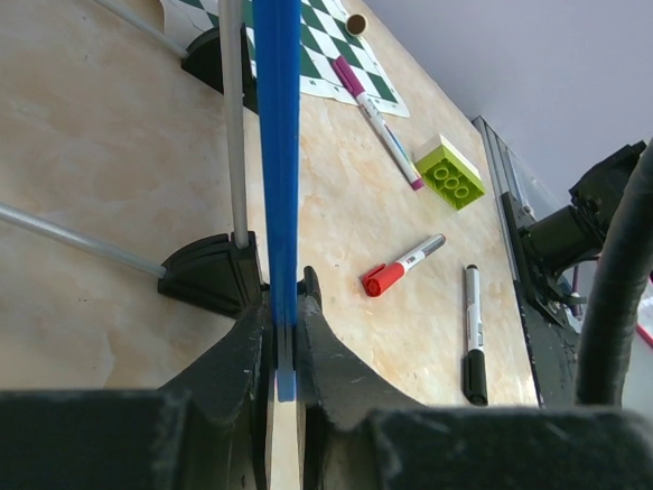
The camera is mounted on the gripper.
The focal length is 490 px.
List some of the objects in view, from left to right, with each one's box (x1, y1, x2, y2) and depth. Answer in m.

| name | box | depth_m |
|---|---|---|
| purple marker | [332, 56, 425, 191] | 0.448 |
| red marker | [362, 234, 446, 297] | 0.290 |
| green toy block | [413, 135, 485, 211] | 0.450 |
| black marker | [463, 265, 487, 406] | 0.317 |

